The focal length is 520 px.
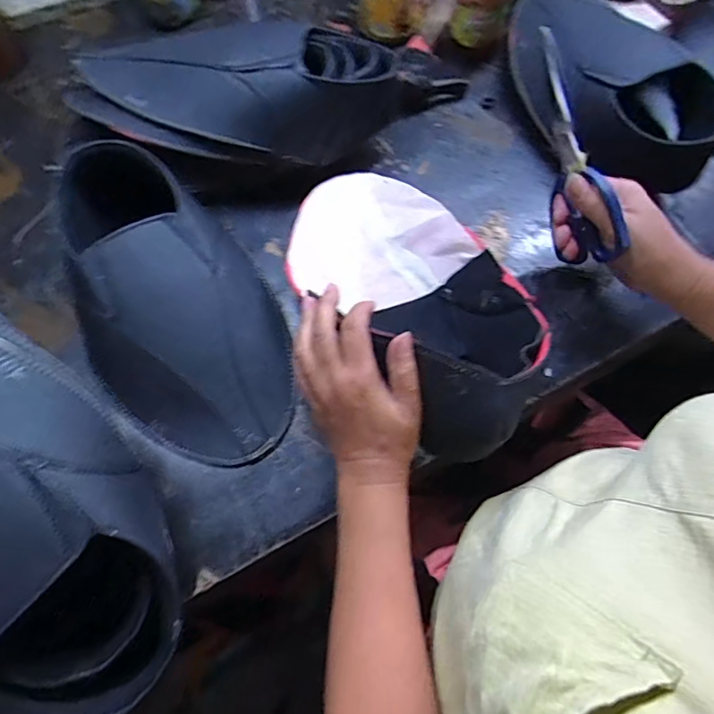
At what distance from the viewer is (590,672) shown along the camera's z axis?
19.7 centimetres

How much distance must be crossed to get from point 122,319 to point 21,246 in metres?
0.188

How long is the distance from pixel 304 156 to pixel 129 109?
0.164 metres

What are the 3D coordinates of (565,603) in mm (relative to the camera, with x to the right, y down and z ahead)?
(93, 110, 231)

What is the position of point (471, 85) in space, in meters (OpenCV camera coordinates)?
(0.135, -0.318, 0.607)

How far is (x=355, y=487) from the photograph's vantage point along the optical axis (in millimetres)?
392

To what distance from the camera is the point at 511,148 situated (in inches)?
22.57

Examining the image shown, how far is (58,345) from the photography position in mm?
475

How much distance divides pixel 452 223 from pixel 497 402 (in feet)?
0.656

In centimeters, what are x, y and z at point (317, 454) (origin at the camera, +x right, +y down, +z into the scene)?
(-3.4, 8.4, 44.2)

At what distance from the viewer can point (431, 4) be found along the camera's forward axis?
0.651 meters

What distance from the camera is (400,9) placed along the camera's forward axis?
602mm

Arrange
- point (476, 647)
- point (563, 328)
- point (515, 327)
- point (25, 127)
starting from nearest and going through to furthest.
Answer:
point (476, 647), point (515, 327), point (563, 328), point (25, 127)

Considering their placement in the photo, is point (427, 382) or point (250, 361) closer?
point (427, 382)

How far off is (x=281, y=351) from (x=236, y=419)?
74mm

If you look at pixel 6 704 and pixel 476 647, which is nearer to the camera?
pixel 476 647

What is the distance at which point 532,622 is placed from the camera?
0.232 meters

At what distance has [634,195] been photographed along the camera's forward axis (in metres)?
0.433

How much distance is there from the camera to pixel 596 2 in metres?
0.644

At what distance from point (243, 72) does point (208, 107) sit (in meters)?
0.046

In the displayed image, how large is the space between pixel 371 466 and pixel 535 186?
360 mm

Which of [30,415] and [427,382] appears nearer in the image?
[30,415]

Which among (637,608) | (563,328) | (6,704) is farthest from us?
(563,328)
